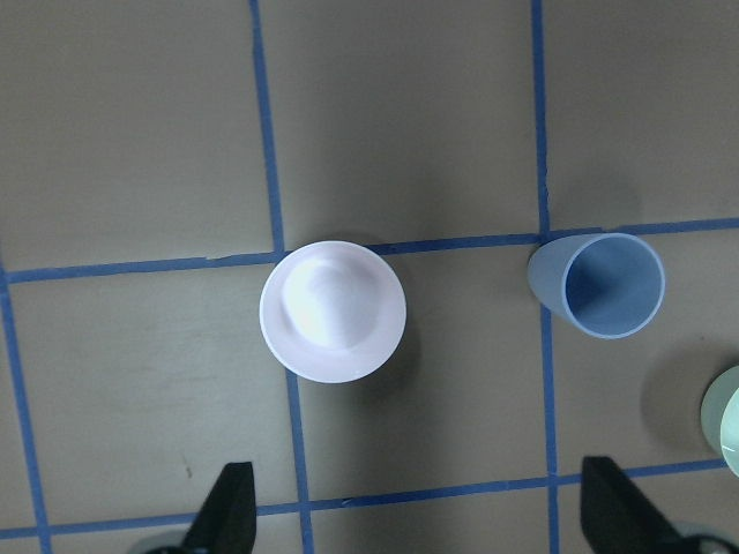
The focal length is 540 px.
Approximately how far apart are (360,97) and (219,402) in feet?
0.975

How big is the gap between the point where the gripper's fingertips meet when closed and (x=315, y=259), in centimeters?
31.9

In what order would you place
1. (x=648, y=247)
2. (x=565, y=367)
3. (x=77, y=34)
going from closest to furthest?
(x=648, y=247)
(x=77, y=34)
(x=565, y=367)

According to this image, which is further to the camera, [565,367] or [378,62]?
[565,367]

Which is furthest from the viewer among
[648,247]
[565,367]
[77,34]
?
[565,367]

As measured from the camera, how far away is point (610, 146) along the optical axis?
0.480 m

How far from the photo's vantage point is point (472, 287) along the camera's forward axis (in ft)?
1.598

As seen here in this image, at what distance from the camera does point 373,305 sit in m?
0.475

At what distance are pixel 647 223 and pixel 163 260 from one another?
1.430 ft

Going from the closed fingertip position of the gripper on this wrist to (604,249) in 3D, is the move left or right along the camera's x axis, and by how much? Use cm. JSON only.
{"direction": "right", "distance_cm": 17.4}

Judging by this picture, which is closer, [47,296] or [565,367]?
[47,296]

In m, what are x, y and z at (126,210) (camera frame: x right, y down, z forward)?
(-0.210, -0.059, 0.457)

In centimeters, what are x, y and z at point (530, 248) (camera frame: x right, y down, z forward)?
(14.4, -2.8, 48.7)

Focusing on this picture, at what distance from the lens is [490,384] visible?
19.67 inches

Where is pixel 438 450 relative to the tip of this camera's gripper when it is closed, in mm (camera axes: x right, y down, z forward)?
(49, 104, 344)

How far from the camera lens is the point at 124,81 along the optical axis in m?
0.444

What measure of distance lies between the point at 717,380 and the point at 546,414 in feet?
0.551

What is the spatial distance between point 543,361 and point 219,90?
0.376 meters

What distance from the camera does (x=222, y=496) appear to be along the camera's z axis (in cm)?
12.5

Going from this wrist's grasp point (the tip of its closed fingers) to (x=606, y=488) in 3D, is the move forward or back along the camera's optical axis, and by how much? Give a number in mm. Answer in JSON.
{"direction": "back", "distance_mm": 31}

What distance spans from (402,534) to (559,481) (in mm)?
160

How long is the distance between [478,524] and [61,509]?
1.272 feet

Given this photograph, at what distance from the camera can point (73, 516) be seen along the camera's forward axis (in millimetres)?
488

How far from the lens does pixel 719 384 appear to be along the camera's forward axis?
50.7 cm

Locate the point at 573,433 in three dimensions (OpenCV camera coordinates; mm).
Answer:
(192, 147, 511)

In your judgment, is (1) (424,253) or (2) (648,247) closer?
(2) (648,247)

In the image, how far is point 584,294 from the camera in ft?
1.570
